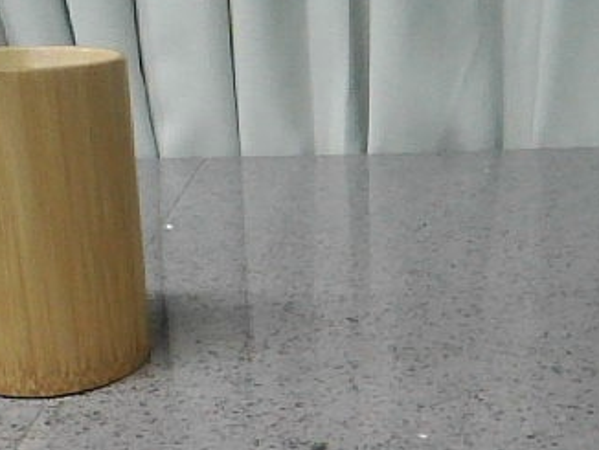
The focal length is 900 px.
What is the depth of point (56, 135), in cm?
33.2
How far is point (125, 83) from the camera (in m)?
0.36
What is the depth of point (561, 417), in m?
0.34
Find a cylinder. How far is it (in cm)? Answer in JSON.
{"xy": [24, 125], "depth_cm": 32.7}
